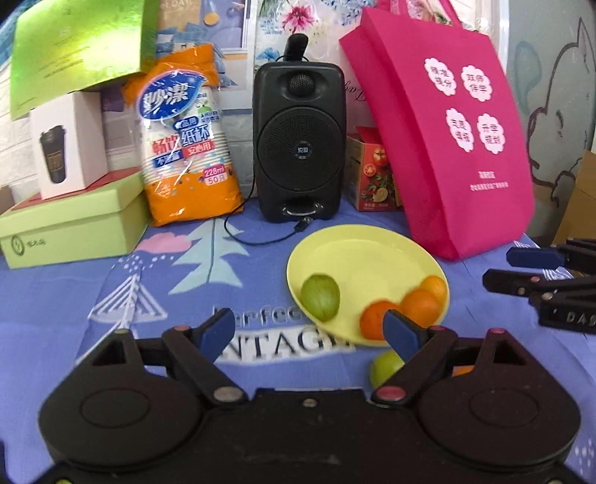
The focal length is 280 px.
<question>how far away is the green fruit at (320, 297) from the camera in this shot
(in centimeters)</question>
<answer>25.3 cm</answer>
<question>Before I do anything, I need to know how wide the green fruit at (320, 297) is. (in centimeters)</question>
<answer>3.9 cm</answer>
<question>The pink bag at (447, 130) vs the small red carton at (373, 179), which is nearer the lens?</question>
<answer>the pink bag</answer>
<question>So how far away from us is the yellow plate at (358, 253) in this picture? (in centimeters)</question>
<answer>35.2 cm</answer>
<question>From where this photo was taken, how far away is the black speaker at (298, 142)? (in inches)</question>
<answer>13.7 in</answer>
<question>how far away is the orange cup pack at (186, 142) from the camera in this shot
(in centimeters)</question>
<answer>35.0 cm</answer>
